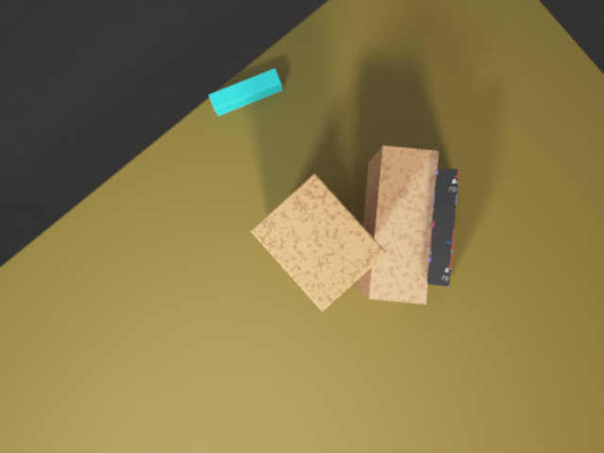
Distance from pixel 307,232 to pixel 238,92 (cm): 20.7
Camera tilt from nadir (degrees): 2
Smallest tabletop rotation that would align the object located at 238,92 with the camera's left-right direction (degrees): 22
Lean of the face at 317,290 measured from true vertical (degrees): 90
